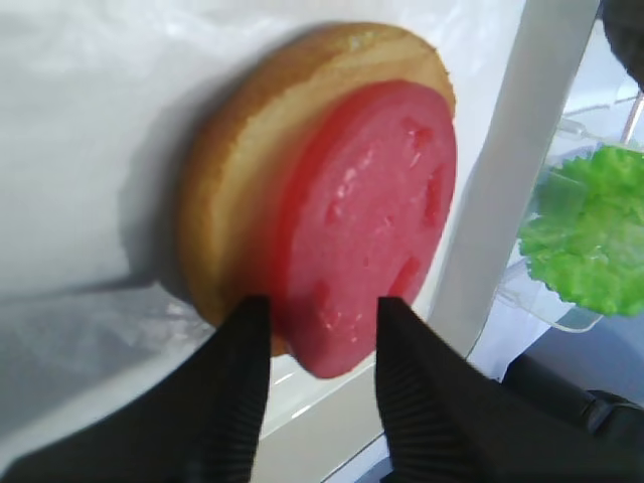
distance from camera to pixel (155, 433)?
6.2 cm.
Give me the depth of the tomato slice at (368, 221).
12.8 cm.
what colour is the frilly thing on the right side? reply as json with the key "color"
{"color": "green"}
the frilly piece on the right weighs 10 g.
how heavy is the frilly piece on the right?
10 g
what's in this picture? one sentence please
a close-up of a toy-looking tomato slice resting on a tan bun-like piece on a whitish surface, with dark gripper fingers at the bottom edge and a frilly leafy piece off to the right.
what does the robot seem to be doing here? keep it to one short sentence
it seems to be putting together a toy burger or sandwich.
